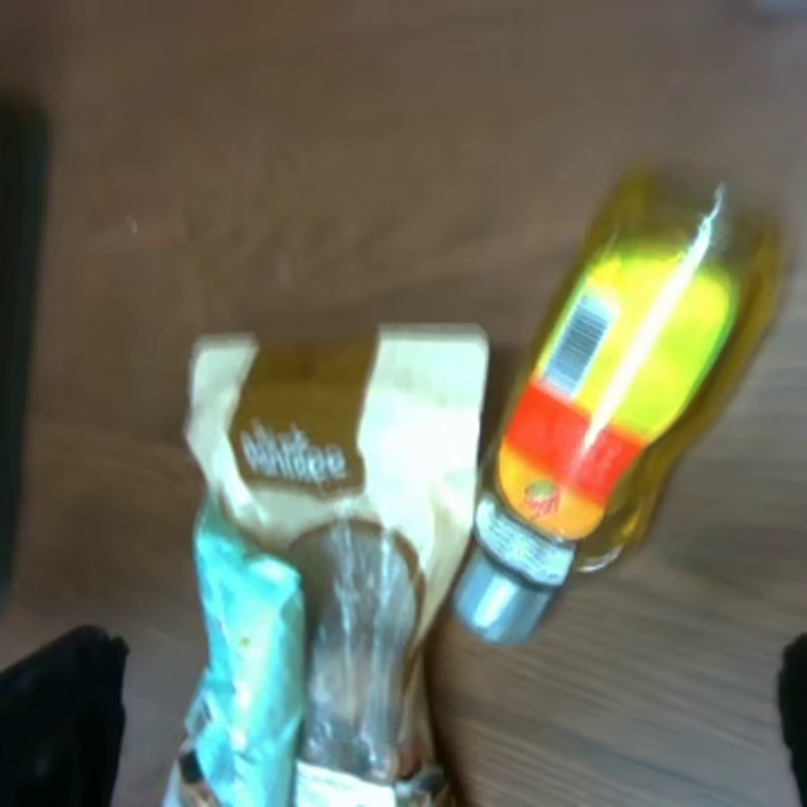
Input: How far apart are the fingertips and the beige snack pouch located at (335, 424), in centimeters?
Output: Approximately 18.6 cm.
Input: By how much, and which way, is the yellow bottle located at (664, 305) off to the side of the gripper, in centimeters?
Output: Roughly 5.6 cm right.
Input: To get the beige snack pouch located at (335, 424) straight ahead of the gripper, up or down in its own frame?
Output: Move the gripper down.
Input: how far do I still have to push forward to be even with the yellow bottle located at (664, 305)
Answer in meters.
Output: Estimated 0.134 m.
